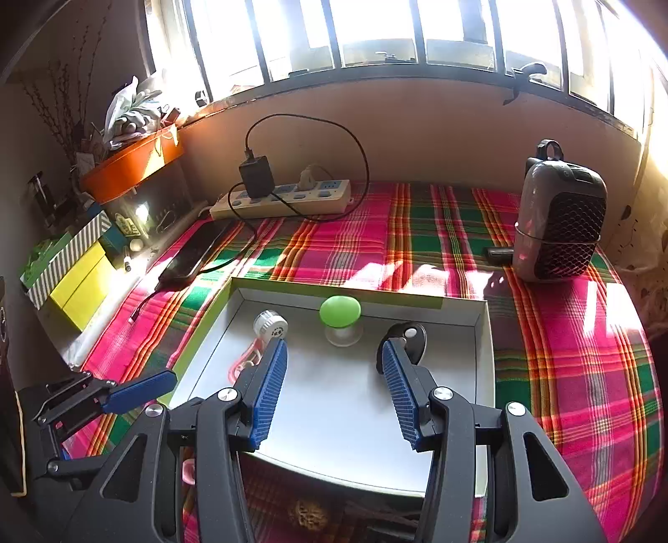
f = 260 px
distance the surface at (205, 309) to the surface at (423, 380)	10.3 in
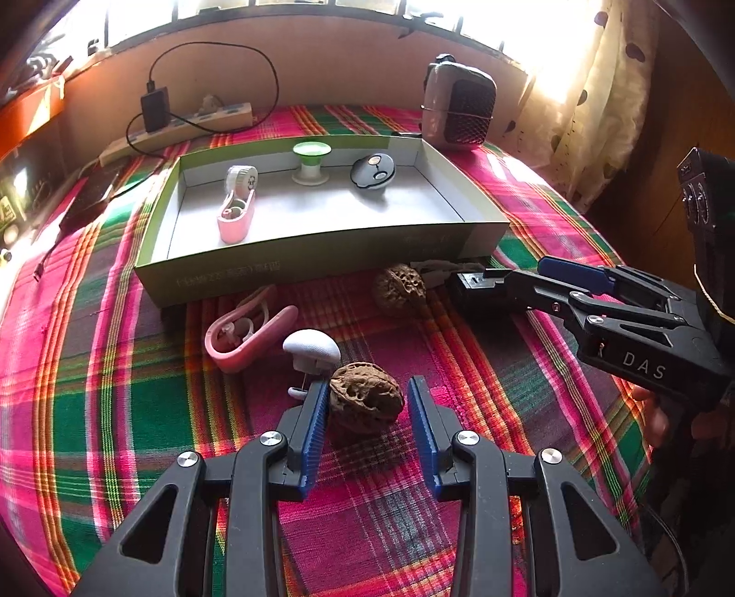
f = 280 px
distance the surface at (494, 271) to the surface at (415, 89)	20.9 in
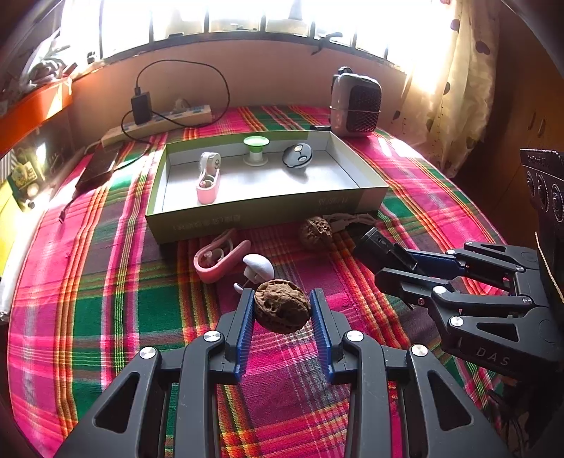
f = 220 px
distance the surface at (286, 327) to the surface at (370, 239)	3.3 in
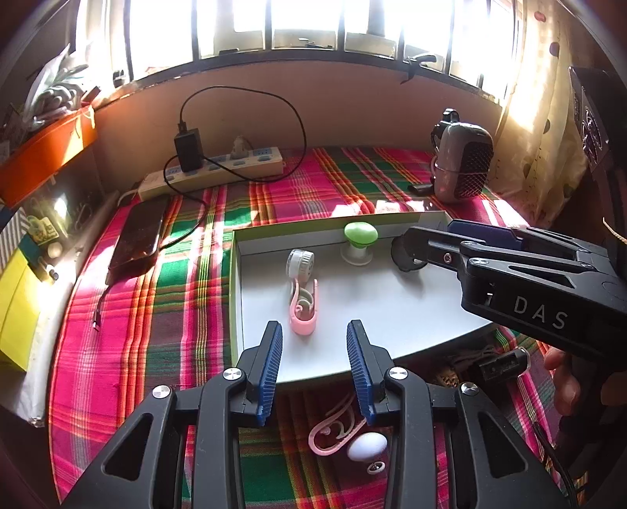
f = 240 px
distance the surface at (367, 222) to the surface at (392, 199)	4.7 in
